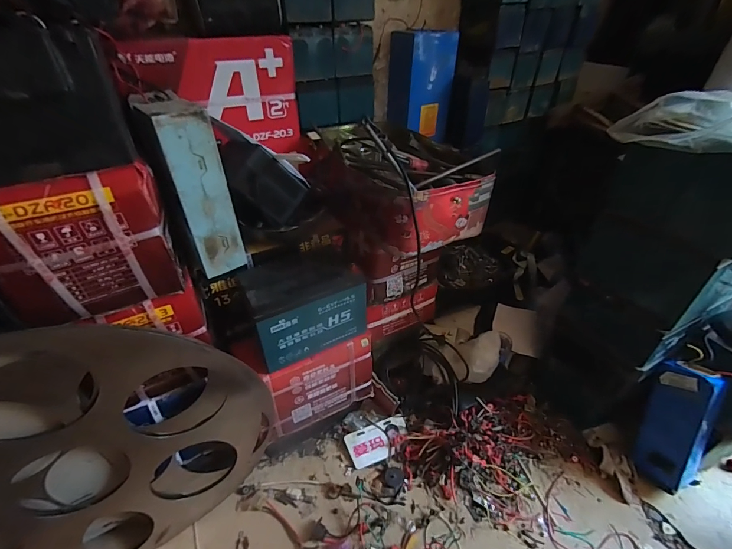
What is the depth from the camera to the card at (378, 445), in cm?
90.0
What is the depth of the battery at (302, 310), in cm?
71.4
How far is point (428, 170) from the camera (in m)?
0.683
